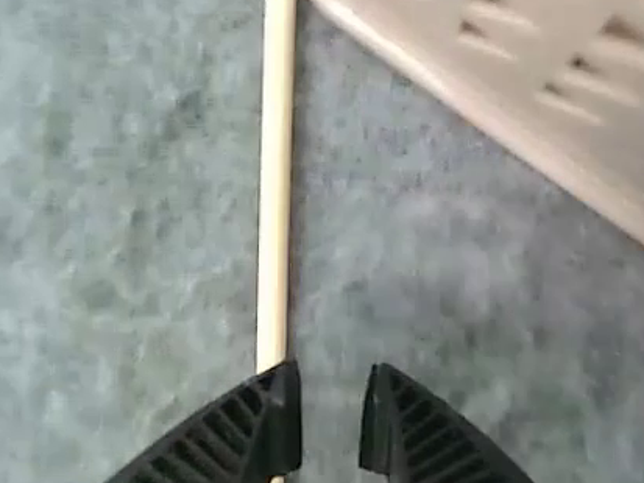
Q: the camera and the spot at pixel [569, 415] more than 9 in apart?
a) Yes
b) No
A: b) No
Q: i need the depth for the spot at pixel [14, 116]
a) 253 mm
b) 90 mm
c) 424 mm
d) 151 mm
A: d) 151 mm
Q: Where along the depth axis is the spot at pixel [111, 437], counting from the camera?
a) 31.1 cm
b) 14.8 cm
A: b) 14.8 cm
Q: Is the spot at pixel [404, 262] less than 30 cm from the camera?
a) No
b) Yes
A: b) Yes
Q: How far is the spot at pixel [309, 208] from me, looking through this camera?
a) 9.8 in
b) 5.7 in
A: b) 5.7 in
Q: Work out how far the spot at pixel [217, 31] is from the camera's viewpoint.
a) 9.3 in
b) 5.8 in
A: b) 5.8 in
